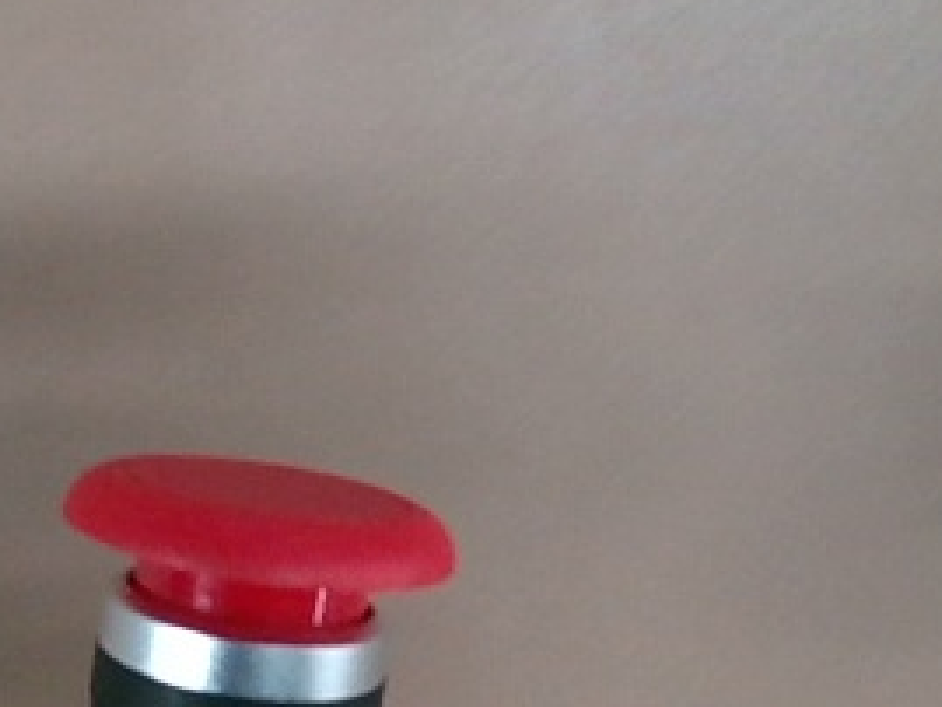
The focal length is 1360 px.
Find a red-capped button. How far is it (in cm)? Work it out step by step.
Position in the image: (246, 547)
Edge pixels: (76, 527), (447, 574)
Apparent size = √((447 − 76)² + (574 − 527)²) = 374 px
Real size ≈ 3.7 cm
Distance from the camera = focal length × real size / apparent size = 1360 × 3.7 / 374 = 13.5 cm
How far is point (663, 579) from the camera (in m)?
0.312
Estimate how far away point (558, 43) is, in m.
0.284
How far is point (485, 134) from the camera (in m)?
0.290
